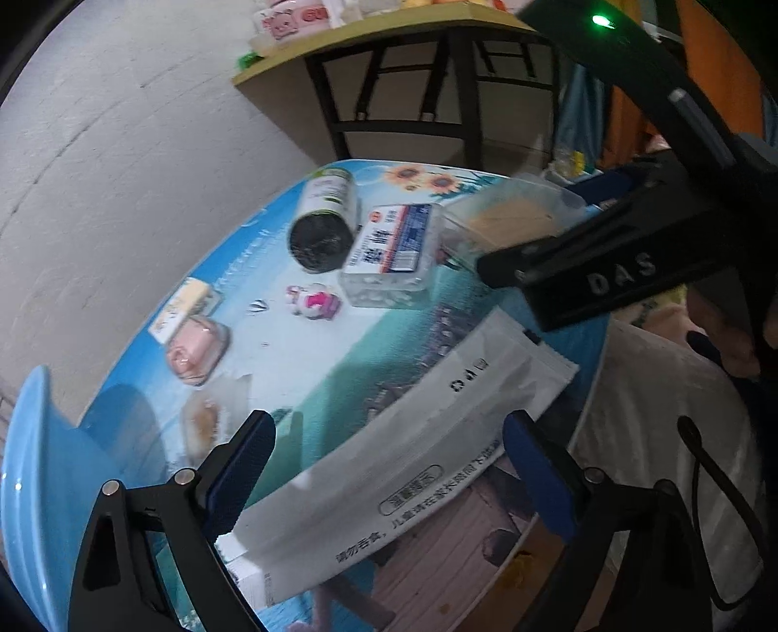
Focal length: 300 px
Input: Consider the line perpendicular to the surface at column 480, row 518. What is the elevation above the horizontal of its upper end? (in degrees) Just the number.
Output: 90
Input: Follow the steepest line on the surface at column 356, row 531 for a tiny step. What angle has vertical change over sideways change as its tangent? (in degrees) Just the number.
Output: 6
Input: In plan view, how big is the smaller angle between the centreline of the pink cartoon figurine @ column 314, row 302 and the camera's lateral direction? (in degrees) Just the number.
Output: 34
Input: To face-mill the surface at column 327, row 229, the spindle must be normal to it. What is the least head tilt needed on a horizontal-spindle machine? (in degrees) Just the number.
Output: 6
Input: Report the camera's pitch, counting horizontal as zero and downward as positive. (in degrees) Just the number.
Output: 49
